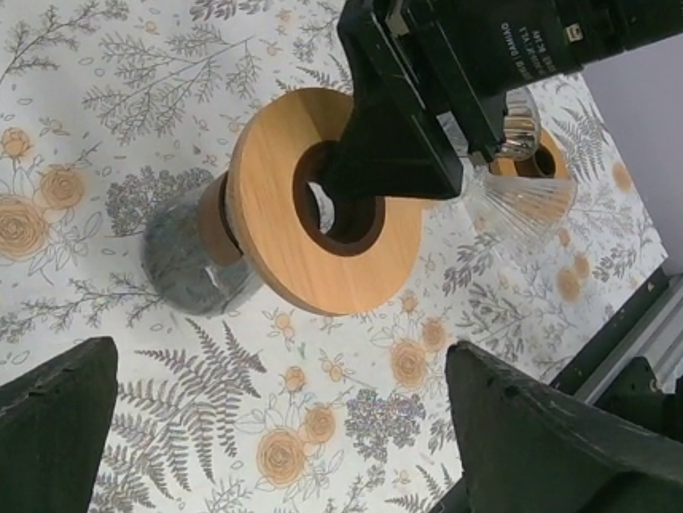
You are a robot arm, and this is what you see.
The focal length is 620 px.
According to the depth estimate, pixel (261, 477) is 16.8 inches from the camera.
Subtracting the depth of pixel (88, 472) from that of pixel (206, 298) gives 12.2 inches.
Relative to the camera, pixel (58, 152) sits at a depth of 15.6 inches.
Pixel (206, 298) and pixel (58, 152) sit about 5.5 inches from each other.
